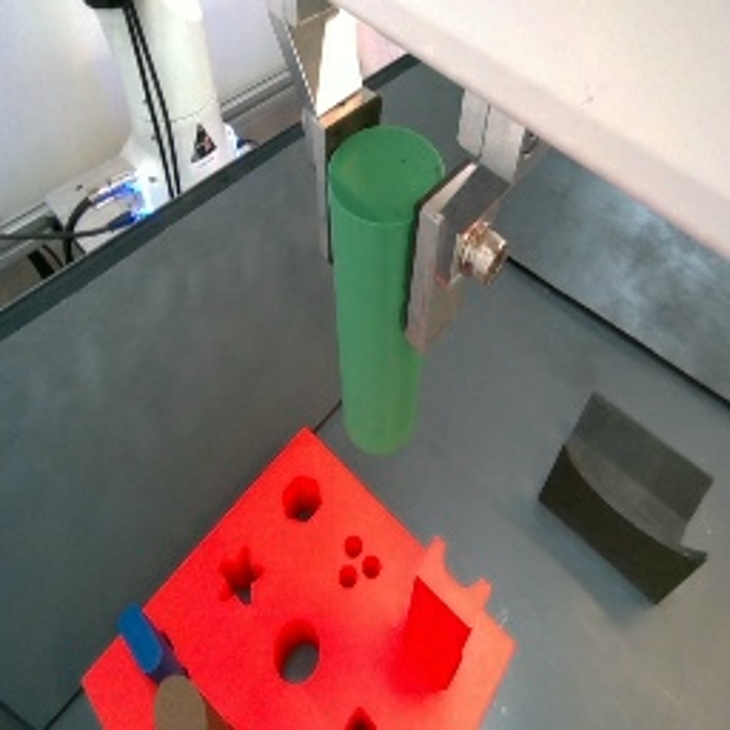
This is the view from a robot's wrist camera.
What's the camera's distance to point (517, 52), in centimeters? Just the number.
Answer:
7.1
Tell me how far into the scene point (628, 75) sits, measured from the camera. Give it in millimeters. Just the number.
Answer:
61
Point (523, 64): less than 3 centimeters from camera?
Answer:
No
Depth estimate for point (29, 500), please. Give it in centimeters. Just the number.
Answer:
34.7
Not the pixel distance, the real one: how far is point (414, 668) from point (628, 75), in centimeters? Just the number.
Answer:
33.2
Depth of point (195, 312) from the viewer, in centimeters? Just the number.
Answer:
41.9
